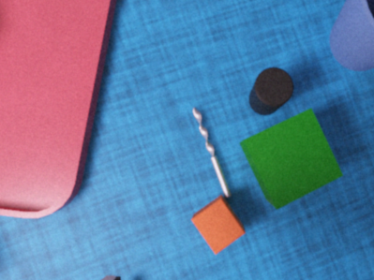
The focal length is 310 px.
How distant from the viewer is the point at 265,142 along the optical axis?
180mm

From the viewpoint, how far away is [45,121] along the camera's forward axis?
242 mm

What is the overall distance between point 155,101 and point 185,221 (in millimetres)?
90

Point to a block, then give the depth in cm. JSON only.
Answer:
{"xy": [291, 159], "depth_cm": 17.8}

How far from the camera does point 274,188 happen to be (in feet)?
0.585

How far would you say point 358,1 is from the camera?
153mm

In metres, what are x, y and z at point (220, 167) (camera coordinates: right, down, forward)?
(0.025, 0.020, 0.225)

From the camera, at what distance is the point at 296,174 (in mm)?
177

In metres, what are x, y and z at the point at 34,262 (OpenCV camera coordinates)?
(-0.099, 0.084, 0.241)

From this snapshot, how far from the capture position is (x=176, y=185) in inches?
9.14

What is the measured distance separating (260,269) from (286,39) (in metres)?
0.176

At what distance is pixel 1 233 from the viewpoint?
0.244m

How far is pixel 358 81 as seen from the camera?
220 millimetres
